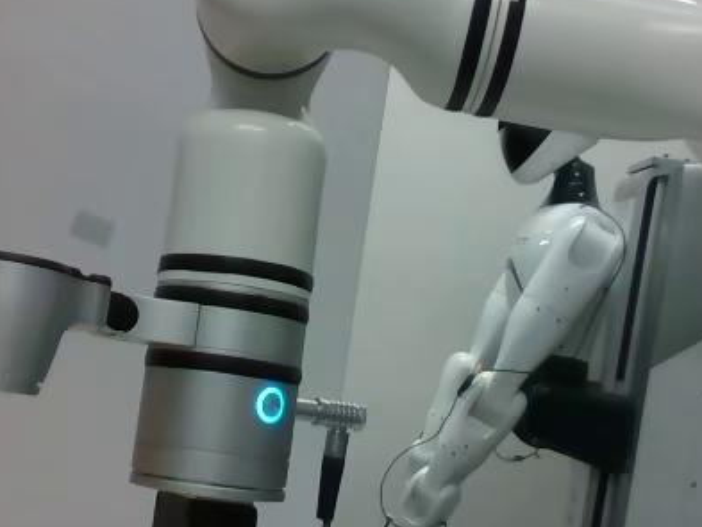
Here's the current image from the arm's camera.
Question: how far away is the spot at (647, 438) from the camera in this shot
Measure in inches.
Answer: Measured from the camera, the spot at (647, 438) is 81.8 in away.

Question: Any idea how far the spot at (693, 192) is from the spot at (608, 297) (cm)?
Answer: The distance separating the spot at (693, 192) and the spot at (608, 297) is roughly 24.5 cm.

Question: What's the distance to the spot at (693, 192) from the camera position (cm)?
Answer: The depth of the spot at (693, 192) is 206.0 cm.

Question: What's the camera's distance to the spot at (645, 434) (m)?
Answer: The spot at (645, 434) appears at a camera distance of 2.079 m.

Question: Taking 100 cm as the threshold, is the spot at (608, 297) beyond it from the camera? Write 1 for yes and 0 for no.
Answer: 1

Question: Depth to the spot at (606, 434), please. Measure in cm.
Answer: Along the camera's viewing axis, the spot at (606, 434) is 209.1 cm out.

